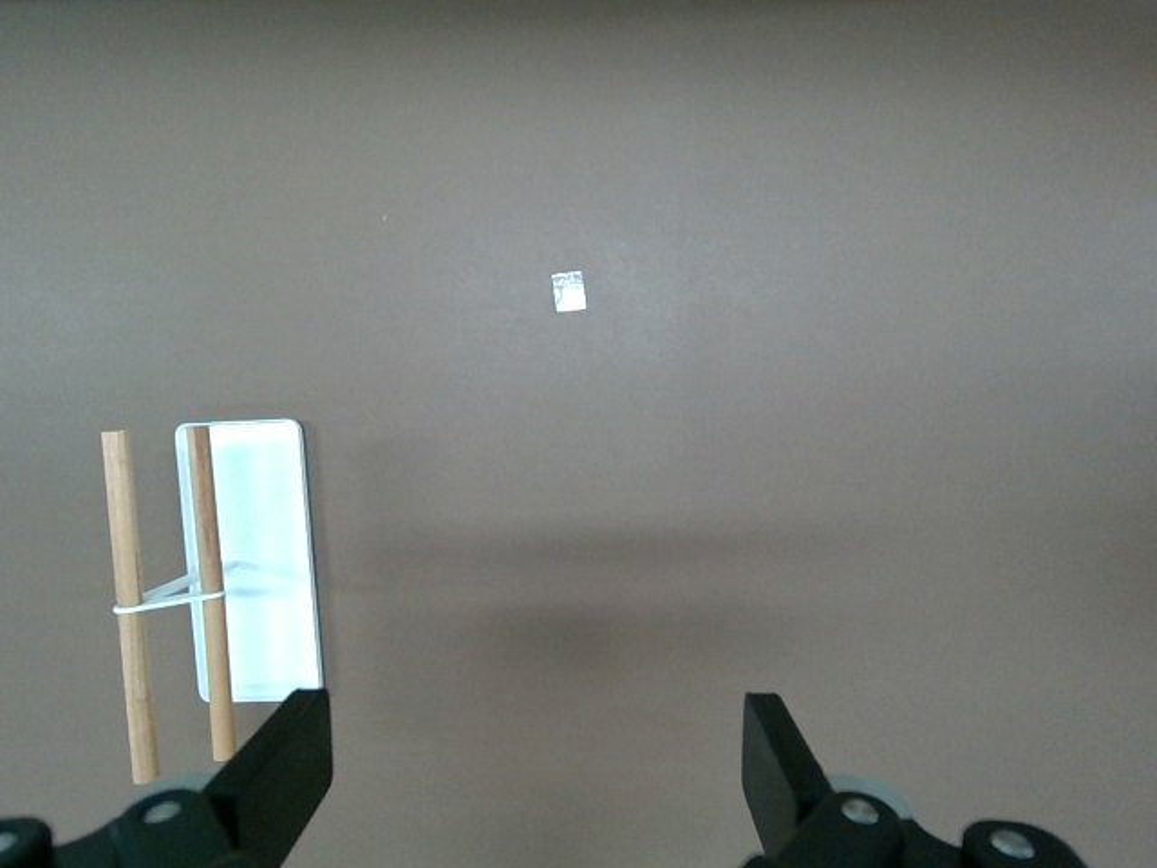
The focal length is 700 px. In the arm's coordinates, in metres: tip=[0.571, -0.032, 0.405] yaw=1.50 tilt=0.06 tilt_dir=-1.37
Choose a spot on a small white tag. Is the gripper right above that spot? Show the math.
Small white tag: pixel (568, 284)
Spot straight below the gripper: (600, 466)
Offset right in the picture: about -0.023 m
Offset up in the picture: about 0.146 m
Picture right, in the arm's axes = (cos(yaw), sin(yaw)) = (cos(1.50), sin(1.50)) = (0.071, 0.997)
Picture up, in the arm's axes = (-sin(yaw), cos(yaw)) = (-0.997, 0.071)
Move = offset right * picture right + offset up * picture up = -0.023 * (0.071, 0.997) + 0.146 * (-0.997, 0.071) = (-0.147, -0.013) m
Target = tip + move = (0.571, -0.032) + (-0.147, -0.013) = (0.424, -0.045) m
Distance to move = sqrt((-0.147)^2 + (-0.013)^2) = 0.148 m
Lined up (within 0.02 m)? 0.148 >= 0.02, so no
